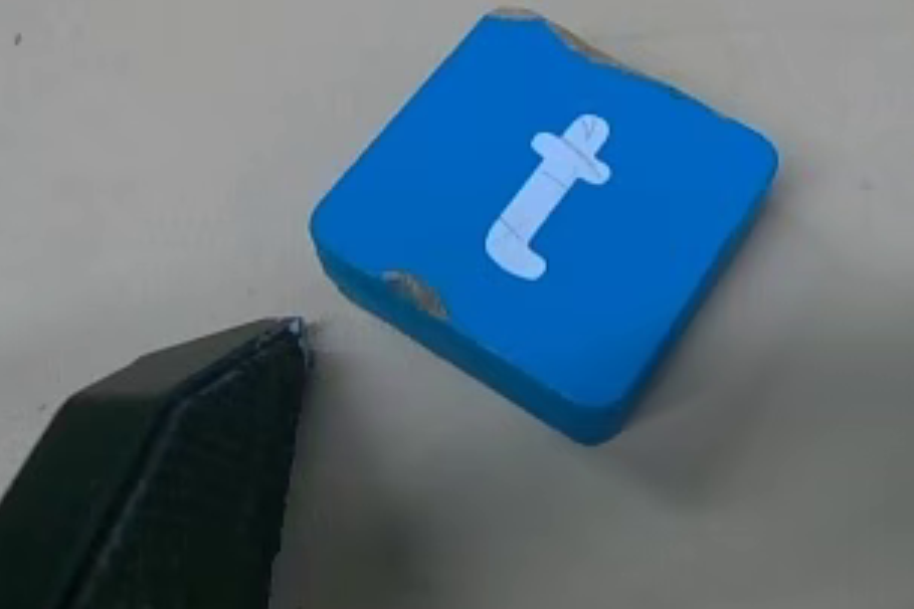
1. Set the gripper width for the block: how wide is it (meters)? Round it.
~0.03 m
